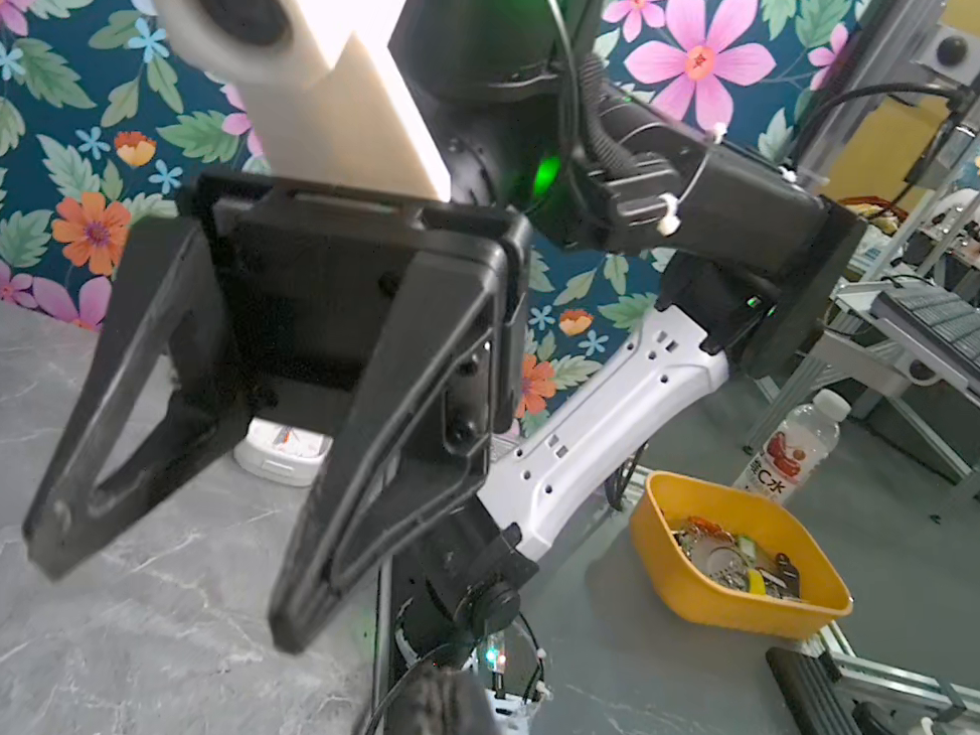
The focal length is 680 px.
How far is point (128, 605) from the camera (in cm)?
48.9
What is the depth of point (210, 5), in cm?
14.2
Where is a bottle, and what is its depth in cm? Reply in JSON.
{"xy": [800, 444], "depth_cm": 88.4}
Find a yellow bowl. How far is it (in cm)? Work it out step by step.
Position in the image: (753, 516)
Endpoints: (632, 534), (847, 590)
Size in the image = √((847 - 632)² + (590 - 534)²) = 222 px
Real size ≈ 26.4 cm
Distance = focal length × real size / size in the image = 680 × 26.4 / 222 = 80.9 cm
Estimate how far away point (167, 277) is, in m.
0.176
